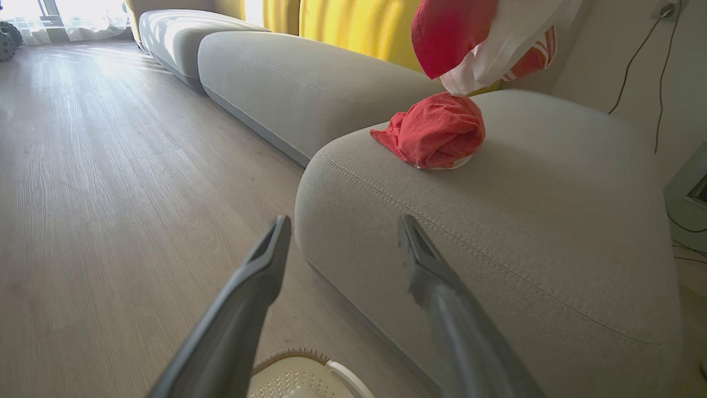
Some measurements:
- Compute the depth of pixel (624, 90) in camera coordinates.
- Approximately 103.1cm.
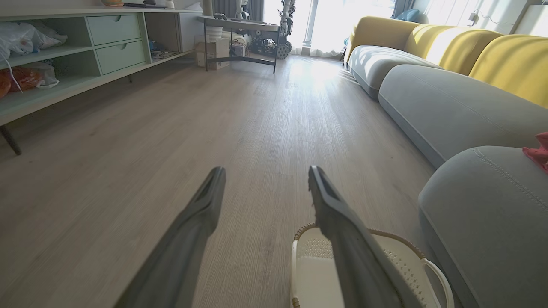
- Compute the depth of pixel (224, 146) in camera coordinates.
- Approximately 101.7cm.
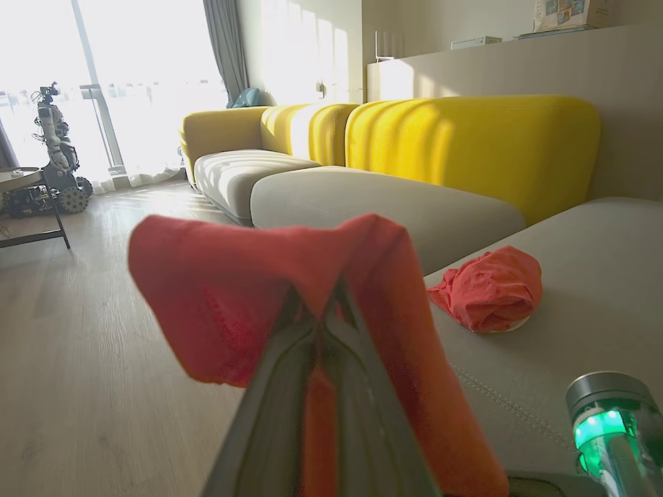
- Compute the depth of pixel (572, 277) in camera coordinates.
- Approximately 62.0cm.
